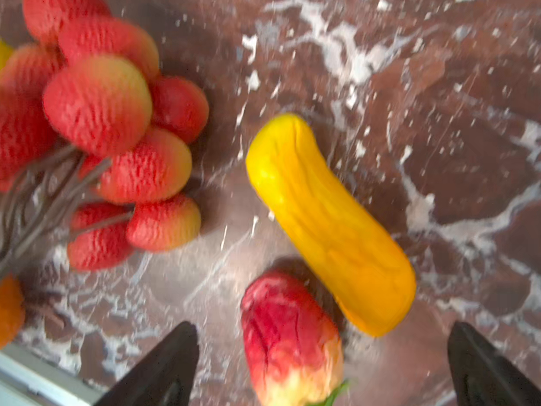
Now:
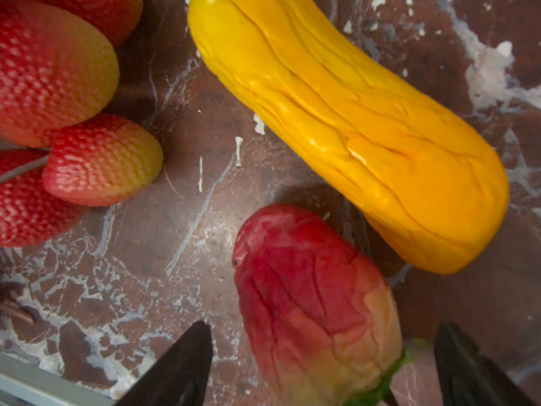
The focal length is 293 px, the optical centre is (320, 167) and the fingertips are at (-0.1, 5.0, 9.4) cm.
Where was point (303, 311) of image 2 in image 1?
[287, 348]
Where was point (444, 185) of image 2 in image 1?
[376, 286]
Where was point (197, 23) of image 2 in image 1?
[255, 169]
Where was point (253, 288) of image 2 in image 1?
[255, 327]
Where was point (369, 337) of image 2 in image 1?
[323, 372]
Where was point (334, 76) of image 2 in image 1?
[326, 212]
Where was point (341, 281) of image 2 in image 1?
[312, 332]
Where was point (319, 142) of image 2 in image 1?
[312, 248]
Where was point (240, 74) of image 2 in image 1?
[273, 201]
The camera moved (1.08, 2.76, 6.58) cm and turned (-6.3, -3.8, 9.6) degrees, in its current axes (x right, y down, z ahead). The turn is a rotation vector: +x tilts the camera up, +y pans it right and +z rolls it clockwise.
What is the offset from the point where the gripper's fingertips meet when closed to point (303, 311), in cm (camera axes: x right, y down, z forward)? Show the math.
Same point in image 1: (287, 348)
Lens distortion: small, but non-square pixels can throw off triangulation
Depth by eye: about 8.5 cm
Right of the camera: about -0.5 cm
Down from the camera: about 3.9 cm
Offset = (right, down, depth) - fingertips = (-0.5, 3.9, 8.5) - (-0.1, 5.0, 9.4) = (-0.4, -1.1, -0.9) cm
If I closed now, would that point be between the fingertips? maybe
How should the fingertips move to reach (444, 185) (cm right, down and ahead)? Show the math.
Same point in image 1: (376, 286)
Lens distortion: small, but non-square pixels can throw off triangulation
Depth by eye: about 7.8 cm
Right of the camera = (x - centre x) * depth / focal length = (444 - 320) * 7.8 / 293 = 3.3 cm
Down from the camera = (y - centre y) * depth / focal length = (185 - 167) * 7.8 / 293 = 0.5 cm
Offset = (right, down, depth) - fingertips = (3.3, 0.5, 7.8) - (-0.1, 5.0, 9.4) = (3.4, -4.5, -1.6) cm
If I closed now, would that point be between the fingertips? no
